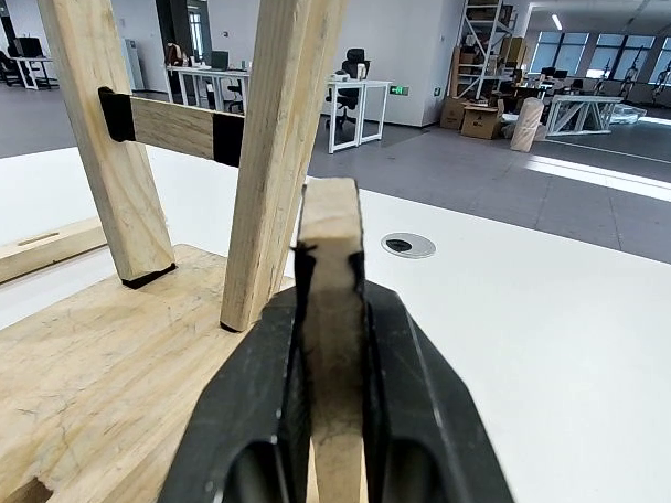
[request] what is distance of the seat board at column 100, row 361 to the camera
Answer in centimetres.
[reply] Approx. 17.3 centimetres
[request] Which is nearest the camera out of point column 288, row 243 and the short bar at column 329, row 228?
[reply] The short bar at column 329, row 228
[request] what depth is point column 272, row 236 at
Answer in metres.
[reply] Approx. 0.176 metres
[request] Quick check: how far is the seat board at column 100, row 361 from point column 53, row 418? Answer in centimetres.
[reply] Approx. 3.3 centimetres
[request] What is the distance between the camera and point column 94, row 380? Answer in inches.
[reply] Approx. 6.4 inches
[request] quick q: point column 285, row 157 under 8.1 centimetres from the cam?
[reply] No
